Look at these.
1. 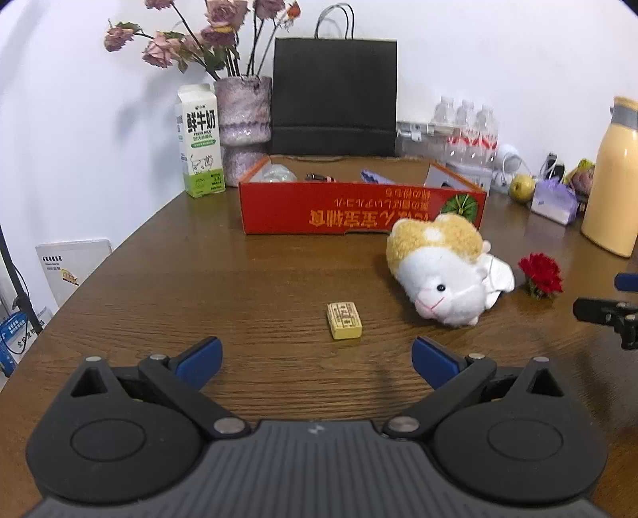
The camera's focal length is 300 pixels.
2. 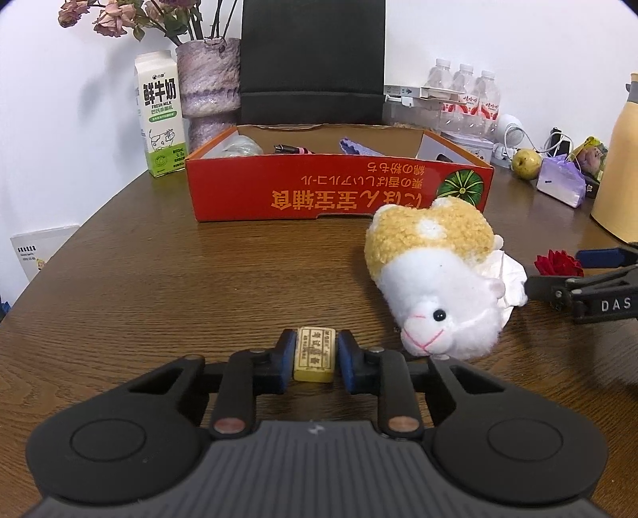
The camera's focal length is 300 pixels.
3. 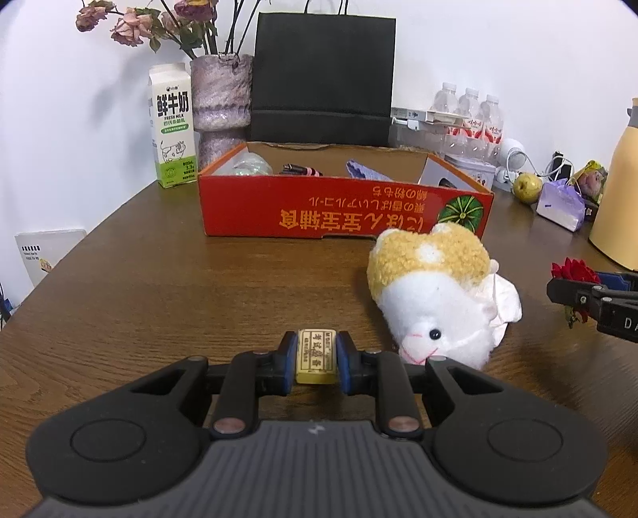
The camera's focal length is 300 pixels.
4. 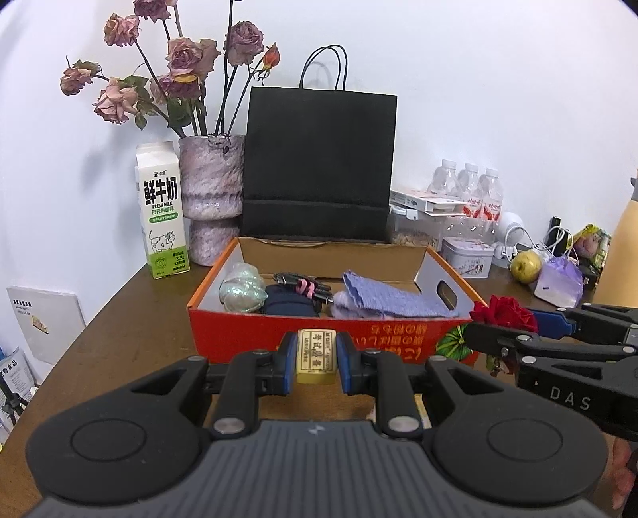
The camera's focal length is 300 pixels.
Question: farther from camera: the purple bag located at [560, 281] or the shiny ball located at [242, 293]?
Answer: The purple bag, I'd say.

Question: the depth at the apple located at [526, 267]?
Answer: Estimated at 50.9 centimeters.

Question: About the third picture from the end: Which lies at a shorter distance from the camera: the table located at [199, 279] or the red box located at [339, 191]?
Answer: The table is nearer the lens.

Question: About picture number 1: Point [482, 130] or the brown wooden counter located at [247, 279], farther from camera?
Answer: My answer is point [482, 130].

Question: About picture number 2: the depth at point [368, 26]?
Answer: I'd say 38.2 centimeters.

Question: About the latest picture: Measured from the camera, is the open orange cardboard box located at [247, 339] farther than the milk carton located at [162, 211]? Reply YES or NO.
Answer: NO

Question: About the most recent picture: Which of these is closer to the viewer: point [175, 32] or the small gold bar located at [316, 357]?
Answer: the small gold bar located at [316, 357]

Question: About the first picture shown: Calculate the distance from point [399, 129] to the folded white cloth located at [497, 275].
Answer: Roughly 47.4 centimeters.

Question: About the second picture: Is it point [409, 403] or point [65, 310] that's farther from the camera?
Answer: Point [65, 310].

